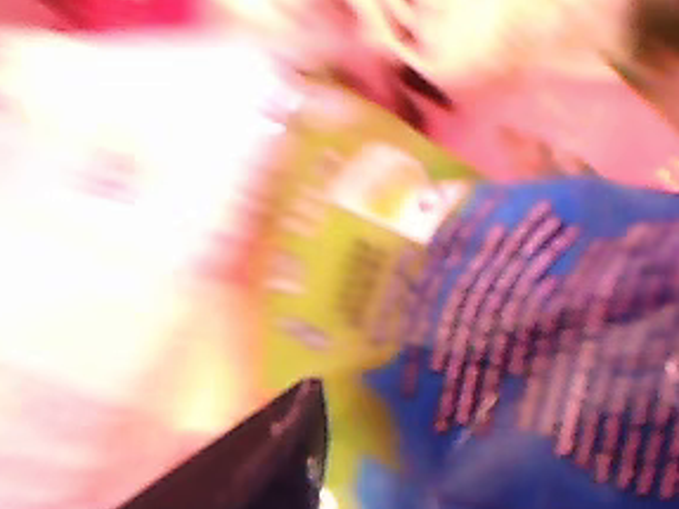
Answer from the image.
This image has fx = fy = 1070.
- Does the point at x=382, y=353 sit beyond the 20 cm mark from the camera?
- Nope
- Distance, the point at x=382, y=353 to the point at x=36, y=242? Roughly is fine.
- Roughly 5 cm
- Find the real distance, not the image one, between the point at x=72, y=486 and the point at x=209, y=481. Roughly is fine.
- Roughly 5 cm
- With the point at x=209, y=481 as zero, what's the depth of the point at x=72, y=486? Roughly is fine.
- Roughly 5 cm
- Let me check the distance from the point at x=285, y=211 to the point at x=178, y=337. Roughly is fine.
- Roughly 2 cm
